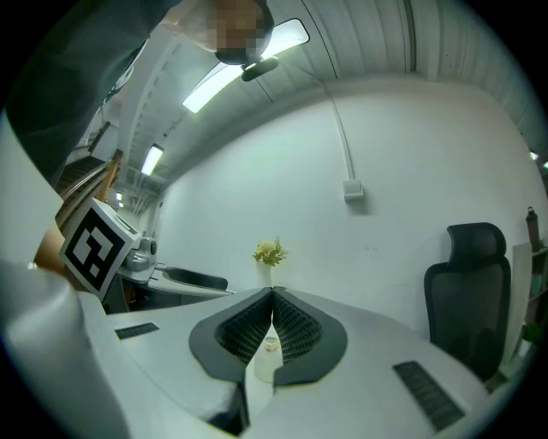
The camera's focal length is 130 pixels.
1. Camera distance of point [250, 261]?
From the lens, point [250, 261] is about 76 cm away.
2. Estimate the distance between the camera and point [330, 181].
The depth at point [330, 181] is 62 cm.
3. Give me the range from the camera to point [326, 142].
From the viewpoint of this photo, point [326, 142] is 69 cm away.
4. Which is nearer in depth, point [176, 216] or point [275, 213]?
Between point [176, 216] and point [275, 213], the lens is nearest to point [275, 213].
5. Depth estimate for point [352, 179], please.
Along the camera's viewing axis, point [352, 179] is 56 cm out.
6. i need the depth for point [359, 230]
Point [359, 230] appears at a camera distance of 50 cm.
